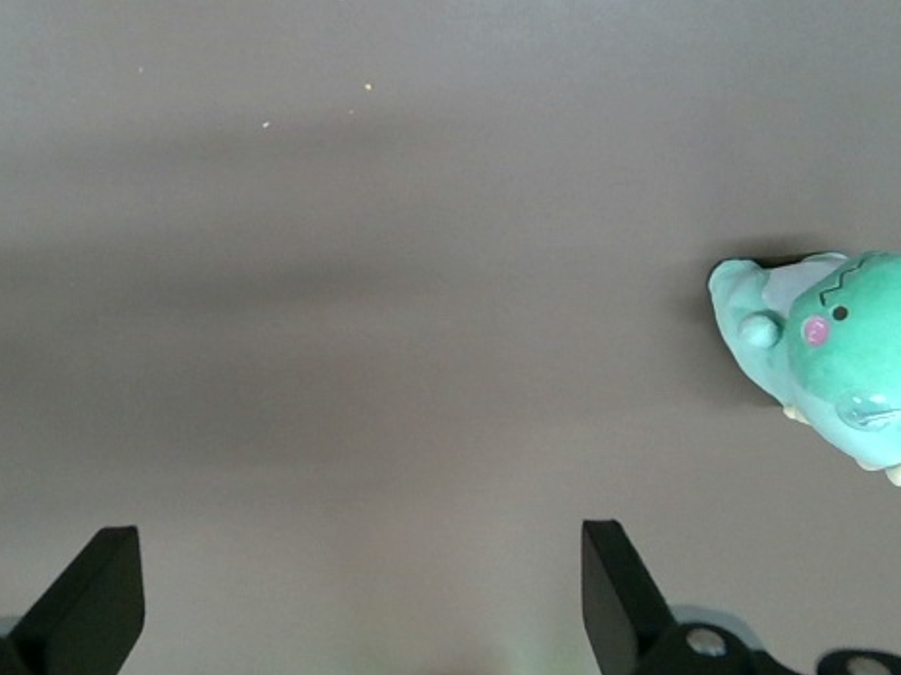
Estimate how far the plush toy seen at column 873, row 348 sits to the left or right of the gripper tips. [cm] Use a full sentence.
With respect to the gripper tips, the lateral displacement of the plush toy seen at column 873, row 348 is 26.3 centimeters to the right.
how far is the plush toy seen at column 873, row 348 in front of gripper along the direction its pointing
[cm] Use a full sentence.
The approach-axis offset between the TCP and the plush toy seen at column 873, row 348 is 23.6 centimeters.
